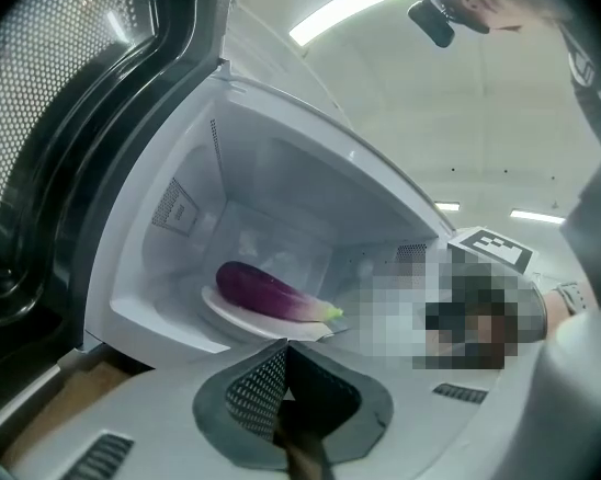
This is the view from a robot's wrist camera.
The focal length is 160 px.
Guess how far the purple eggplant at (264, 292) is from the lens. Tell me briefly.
Somewhere near 0.152 m.

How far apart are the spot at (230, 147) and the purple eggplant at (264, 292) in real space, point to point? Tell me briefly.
Around 0.157 m, point to point.

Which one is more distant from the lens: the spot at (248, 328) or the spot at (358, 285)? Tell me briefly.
The spot at (358, 285), by depth.

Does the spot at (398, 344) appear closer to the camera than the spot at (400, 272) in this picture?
yes

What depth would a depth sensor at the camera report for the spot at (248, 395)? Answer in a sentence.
That's 0.055 m.

